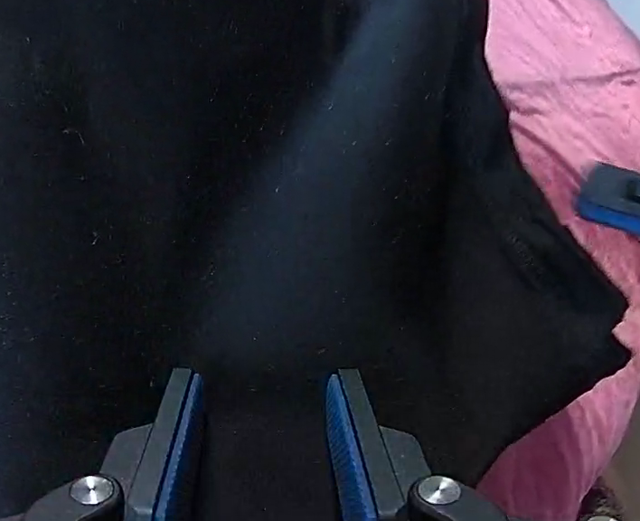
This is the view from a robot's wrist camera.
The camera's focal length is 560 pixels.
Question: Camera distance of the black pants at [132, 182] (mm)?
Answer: Estimated at 140mm.

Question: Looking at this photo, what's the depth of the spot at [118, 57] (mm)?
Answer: Close to 145mm.

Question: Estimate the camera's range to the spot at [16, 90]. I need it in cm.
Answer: The depth is 12cm.

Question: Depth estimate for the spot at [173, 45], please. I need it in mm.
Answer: I'd say 157mm.

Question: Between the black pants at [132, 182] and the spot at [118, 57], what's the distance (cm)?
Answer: I'd say 4cm.

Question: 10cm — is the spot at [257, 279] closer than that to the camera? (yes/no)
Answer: No.

